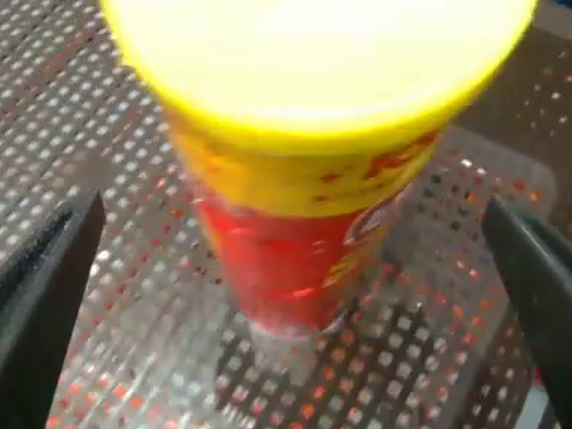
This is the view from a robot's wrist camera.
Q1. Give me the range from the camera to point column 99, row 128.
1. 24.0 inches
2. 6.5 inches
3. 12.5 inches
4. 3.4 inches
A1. 3.

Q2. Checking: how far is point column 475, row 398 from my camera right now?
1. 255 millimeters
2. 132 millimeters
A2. 1.

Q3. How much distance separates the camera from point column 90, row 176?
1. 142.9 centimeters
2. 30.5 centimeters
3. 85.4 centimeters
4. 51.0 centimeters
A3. 2.

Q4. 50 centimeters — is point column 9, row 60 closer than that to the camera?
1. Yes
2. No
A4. 1.

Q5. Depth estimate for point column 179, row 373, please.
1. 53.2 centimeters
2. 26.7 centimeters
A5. 2.

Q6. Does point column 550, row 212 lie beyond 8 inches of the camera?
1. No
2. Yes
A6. 2.

